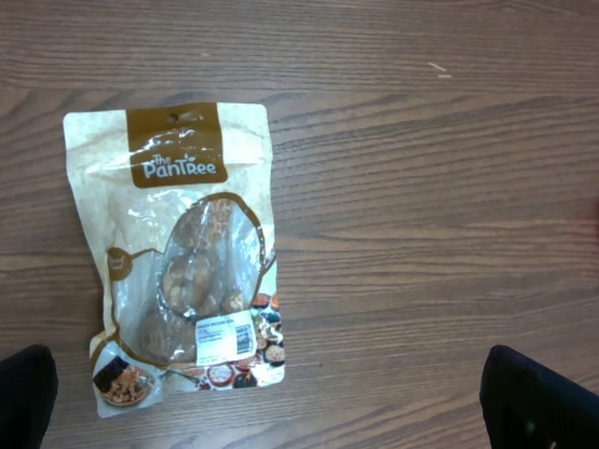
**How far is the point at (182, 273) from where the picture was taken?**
It's roughly 29.6 cm from the lens.

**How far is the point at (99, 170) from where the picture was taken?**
It's roughly 27.0 cm from the lens.

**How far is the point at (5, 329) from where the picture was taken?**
It's roughly 28.5 cm from the lens.

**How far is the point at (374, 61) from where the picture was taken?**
It's roughly 36.1 cm from the lens.

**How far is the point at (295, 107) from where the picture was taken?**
It's roughly 34.3 cm from the lens.

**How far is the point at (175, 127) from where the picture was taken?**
It's roughly 29.5 cm from the lens.

